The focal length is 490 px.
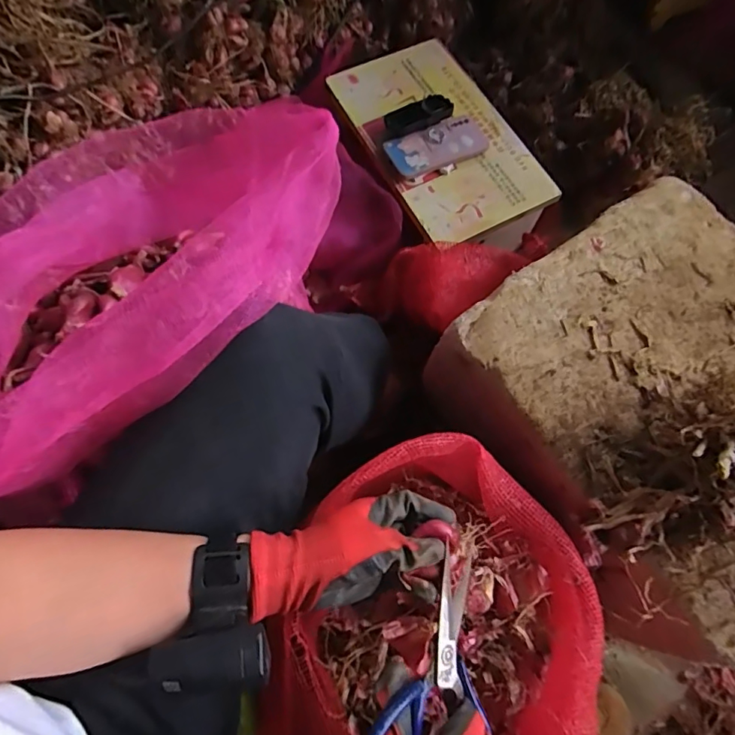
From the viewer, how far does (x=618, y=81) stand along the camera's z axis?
0.987 metres

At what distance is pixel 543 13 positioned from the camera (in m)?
1.072

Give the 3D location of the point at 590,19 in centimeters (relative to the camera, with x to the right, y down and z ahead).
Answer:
(50.9, -79.5, 112.3)

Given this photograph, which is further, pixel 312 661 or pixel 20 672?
pixel 312 661

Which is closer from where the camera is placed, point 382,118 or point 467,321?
point 467,321

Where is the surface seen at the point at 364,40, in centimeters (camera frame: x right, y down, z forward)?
(-0.7, -64.7, 97.4)

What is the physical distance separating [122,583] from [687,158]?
1.140 m

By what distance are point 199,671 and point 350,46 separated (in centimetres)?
102.6

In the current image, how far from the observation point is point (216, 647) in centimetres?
30.6

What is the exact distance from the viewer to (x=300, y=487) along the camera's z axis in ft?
1.419

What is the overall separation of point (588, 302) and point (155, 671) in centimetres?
55.0

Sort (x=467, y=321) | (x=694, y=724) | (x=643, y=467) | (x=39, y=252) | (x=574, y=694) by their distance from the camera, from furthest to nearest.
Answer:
(x=694, y=724) → (x=467, y=321) → (x=643, y=467) → (x=574, y=694) → (x=39, y=252)

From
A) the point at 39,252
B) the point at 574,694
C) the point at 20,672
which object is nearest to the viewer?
the point at 20,672

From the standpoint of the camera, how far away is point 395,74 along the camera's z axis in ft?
2.916

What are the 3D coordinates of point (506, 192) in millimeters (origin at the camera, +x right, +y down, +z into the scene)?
(225, -285, 798)

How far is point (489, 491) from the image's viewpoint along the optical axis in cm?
48.9

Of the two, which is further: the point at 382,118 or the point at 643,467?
the point at 382,118

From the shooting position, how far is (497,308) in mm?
584

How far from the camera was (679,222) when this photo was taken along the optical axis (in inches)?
24.76

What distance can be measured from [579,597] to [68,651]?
409 millimetres

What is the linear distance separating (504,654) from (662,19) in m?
1.604

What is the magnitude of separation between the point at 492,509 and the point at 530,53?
41.35 inches

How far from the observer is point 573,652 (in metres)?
0.441
